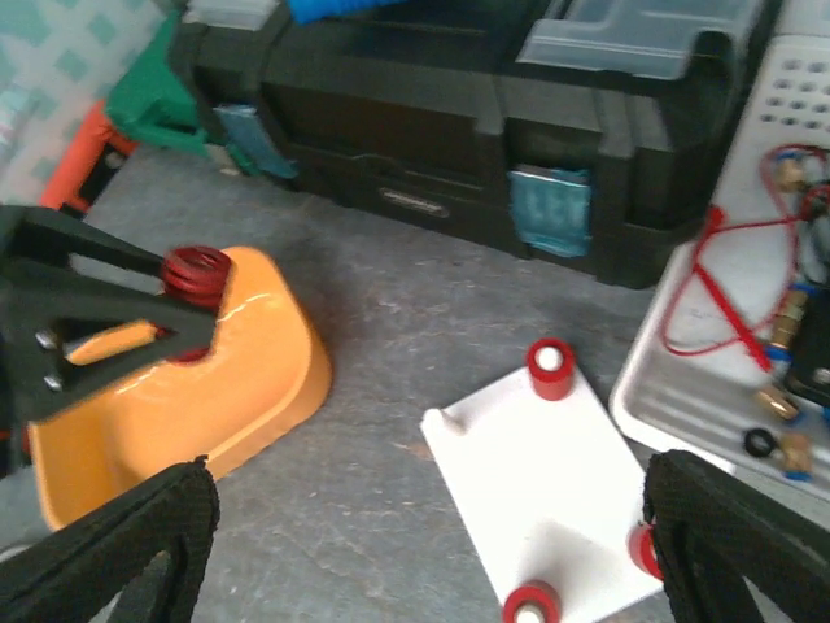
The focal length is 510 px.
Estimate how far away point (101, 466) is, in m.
0.433
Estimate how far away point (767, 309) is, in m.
0.348
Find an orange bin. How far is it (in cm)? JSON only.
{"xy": [278, 375], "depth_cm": 43.6}
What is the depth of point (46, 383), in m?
0.197
